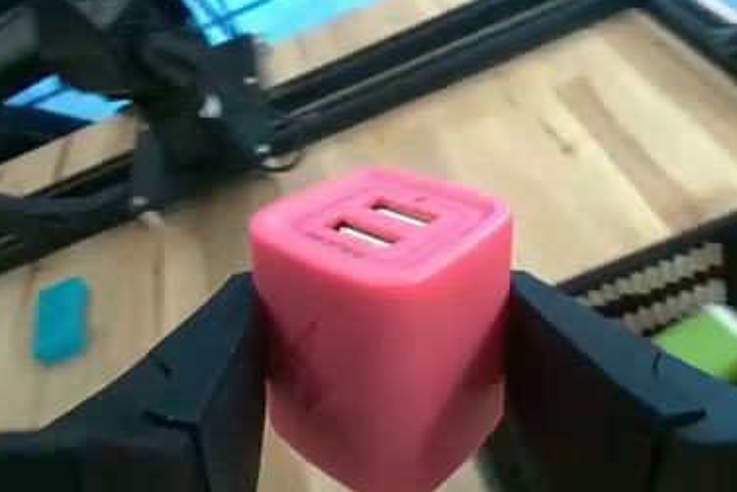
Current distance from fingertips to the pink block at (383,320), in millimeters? 27 mm
